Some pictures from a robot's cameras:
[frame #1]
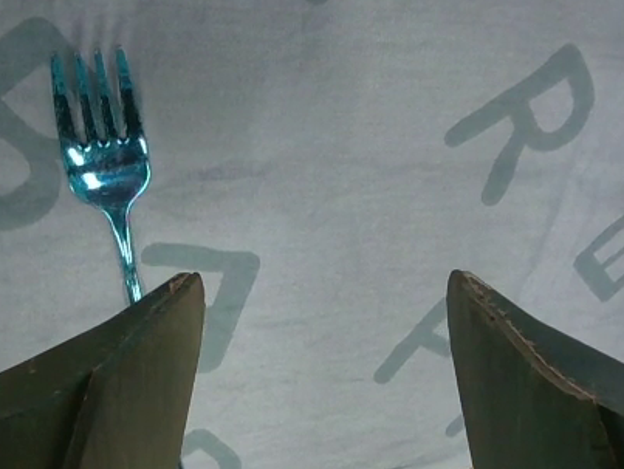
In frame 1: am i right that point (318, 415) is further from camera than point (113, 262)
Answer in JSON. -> {"value": true}
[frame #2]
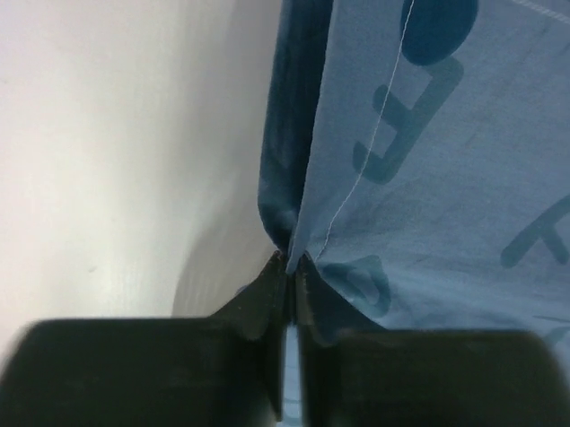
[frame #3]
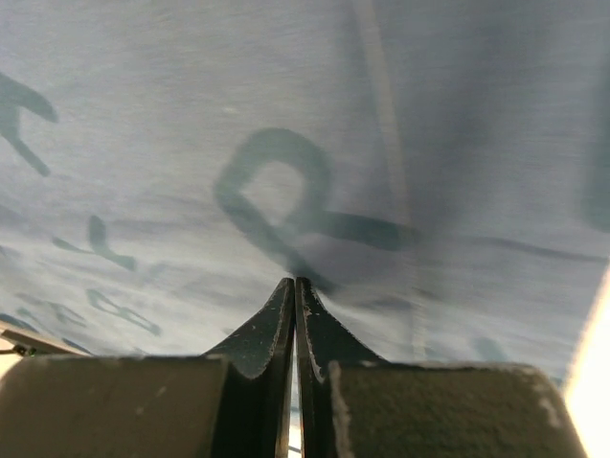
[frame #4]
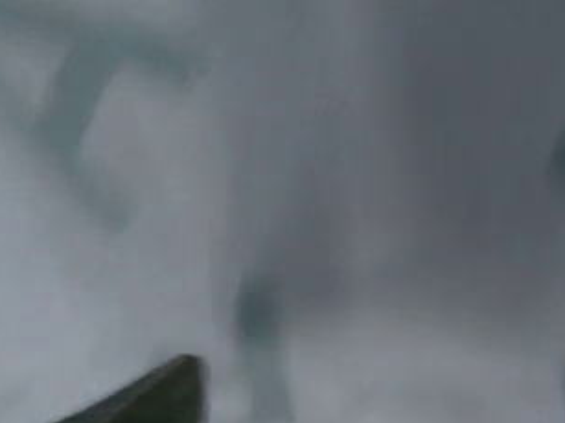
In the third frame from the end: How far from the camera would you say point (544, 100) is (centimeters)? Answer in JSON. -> {"value_cm": 14.4}
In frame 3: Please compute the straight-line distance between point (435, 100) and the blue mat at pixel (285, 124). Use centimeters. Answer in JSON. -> {"value_cm": 3.7}
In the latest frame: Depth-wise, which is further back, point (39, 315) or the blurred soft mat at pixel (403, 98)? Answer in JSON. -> {"value": "point (39, 315)"}
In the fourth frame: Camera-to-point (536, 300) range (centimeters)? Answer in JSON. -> {"value_cm": 12.7}
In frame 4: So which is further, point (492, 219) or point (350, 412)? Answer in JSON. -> {"value": "point (350, 412)"}
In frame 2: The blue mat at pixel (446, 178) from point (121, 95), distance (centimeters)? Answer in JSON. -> {"value_cm": 15.1}
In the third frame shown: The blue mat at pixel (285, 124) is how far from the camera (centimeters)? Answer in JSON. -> {"value_cm": 9.6}
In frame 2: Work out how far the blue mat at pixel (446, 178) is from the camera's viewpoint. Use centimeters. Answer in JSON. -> {"value_cm": 16.2}
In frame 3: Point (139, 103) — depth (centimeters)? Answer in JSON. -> {"value_cm": 11.1}
